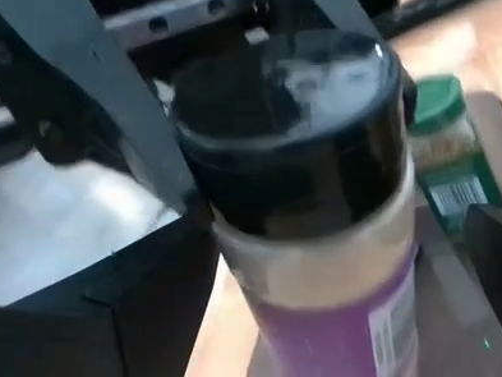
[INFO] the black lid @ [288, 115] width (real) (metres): 0.04
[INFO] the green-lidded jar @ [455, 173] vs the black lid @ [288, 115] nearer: black lid
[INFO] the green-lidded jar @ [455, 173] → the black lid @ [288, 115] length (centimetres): 20
